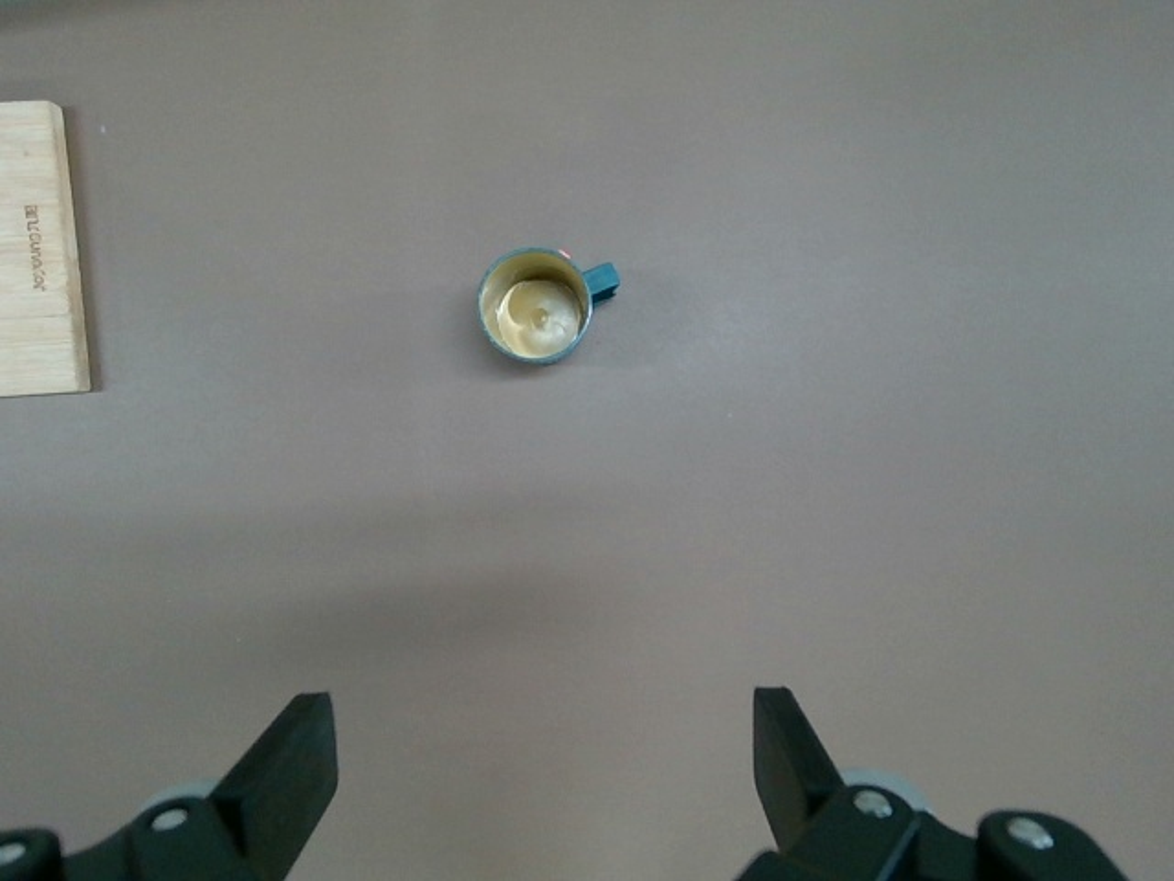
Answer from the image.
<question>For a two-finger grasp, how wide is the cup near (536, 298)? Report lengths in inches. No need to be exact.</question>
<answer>Just about 4 in.</answer>
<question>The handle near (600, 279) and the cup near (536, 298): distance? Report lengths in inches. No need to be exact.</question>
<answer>I get 3 in.</answer>
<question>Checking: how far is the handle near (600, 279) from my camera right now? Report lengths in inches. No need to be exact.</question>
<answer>22 in.</answer>
